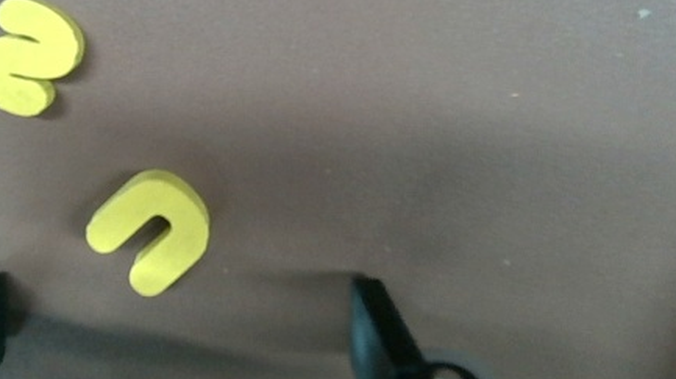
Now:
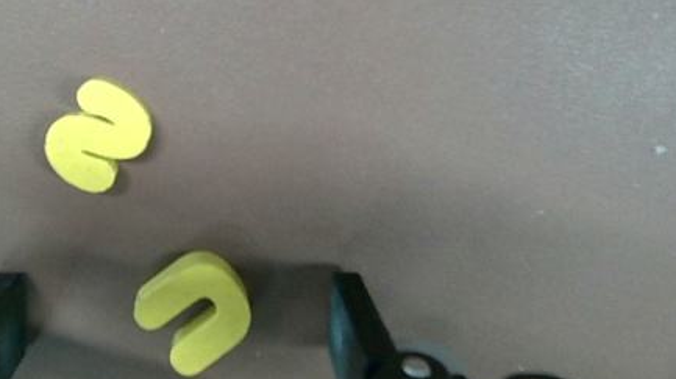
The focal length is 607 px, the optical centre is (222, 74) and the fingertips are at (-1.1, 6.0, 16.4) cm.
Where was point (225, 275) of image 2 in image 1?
[177, 190]
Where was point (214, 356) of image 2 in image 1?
[175, 274]
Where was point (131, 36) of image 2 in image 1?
out of view
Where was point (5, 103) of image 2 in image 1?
out of view
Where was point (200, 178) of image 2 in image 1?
[142, 92]
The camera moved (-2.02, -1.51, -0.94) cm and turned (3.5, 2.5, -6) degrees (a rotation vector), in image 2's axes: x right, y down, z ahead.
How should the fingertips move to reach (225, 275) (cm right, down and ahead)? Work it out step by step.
In image 1: (177, 190)
Lens distortion: small
With the camera's turn undone = (177, 190) rotated by (-3.5, -2.5, 6) degrees = (135, 223)
Parallax in x = 135 − 225 = -90 px
Pixels from centre = 135 − 222 = -87 px
Depth = (focal length × move right − pixels from centre × move ahead) ÷ parallax = (607 × (-2.02) − (-87) × (-0.94)) ÷ (-90) = (-1226.14 − 81.78) ÷ (-90) = -1307.92 ÷ (-90) = 14.5 cm
Right of the camera = (x − centre x) × depth ÷ focal length = (225 − 222) × 14.5 ÷ 607 = 0.1 cm
Down from the camera = (y − centre y) × depth ÷ focal length = (275 − 74) × 14.5 ÷ 607 = 4.8 cm
From the fingertips = (right, down, depth) − fingertips = (0.1, 4.8, 14.5) − (-1.1, 6.0, 16.4) = (1.2, -1.2, -1.9) cm
Is that point where the fingertips would close? maybe
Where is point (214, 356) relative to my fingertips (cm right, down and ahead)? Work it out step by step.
In image 1: (175, 274)
Lens distortion: small
With the camera's turn undone = (175, 274) rotated by (-3.5, -2.5, 6) degrees = (124, 309)
Parallax in x = 124 − 214 = -90 px
Pixels from centre = 124 − 222 = -98 px
Depth = (focal length × move right − pixels from centre × move ahead) ÷ parallax = (607 × (-2.02) − (-98) × (-0.94)) ÷ (-90) = (-1226.14 − 92.12) ÷ (-90) = -1318.26 ÷ (-90) = 14.6 cm
Right of the camera = (x − centre x) × depth ÷ focal length = (214 − 222) × 14.6 ÷ 607 = -0.2 cm
Down from the camera = (y − centre y) × depth ÷ focal length = (356 − 74) × 14.6 ÷ 607 = 6.8 cm
From the fingertips = (right, down, depth) − fingertips = (-0.2, 6.8, 14.6) − (-1.1, 6.0, 16.4) = (0.9, 0.8, -1.8) cm
Is that point where the fingertips would close? yes
